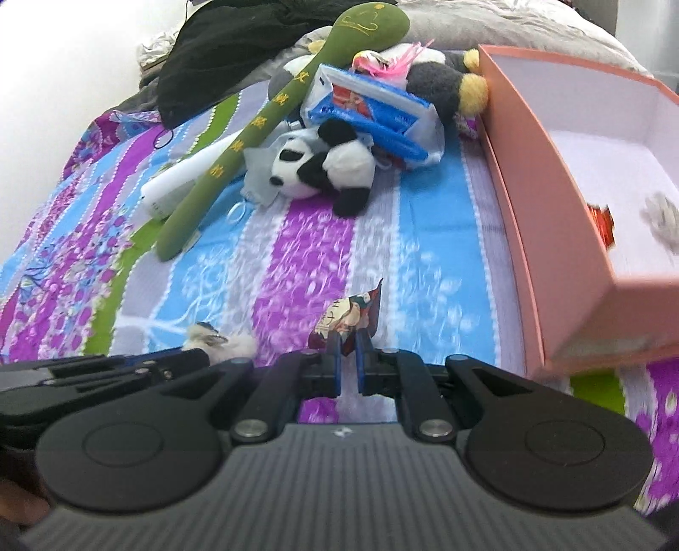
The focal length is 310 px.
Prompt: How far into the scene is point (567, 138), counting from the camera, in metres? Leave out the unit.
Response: 0.330

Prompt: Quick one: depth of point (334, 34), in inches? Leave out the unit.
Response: 12.9

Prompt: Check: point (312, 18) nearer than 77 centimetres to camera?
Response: yep

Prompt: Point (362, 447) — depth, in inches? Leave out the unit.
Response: 2.0

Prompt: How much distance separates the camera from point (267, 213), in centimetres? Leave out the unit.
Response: 33.8

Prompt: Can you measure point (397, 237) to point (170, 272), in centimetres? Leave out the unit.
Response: 24.6

